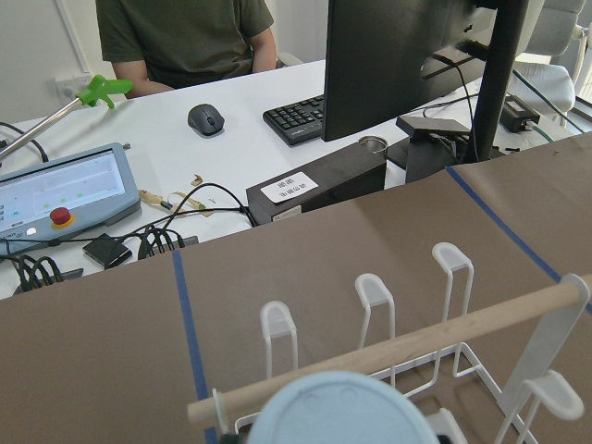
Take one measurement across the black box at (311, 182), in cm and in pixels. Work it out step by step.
Physical span ≈ 23.7 cm
Opposite edges: (248, 201), (385, 161)
Span in pixels = √((385 − 248)² + (201 − 161)²) = 143 px
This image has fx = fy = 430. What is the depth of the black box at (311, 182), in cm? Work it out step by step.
Depth = focal length × physical span ÷ span in pixels = 430 × 23.7 ÷ 143 = 71.3 cm
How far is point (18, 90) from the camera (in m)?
2.078
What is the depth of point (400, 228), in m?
0.545
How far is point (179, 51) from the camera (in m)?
1.256
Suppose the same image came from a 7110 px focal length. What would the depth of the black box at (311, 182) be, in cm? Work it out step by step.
Depth = focal length × physical span ÷ span in pixels = 7110 × 23.7 ÷ 143 = 1178.4 cm
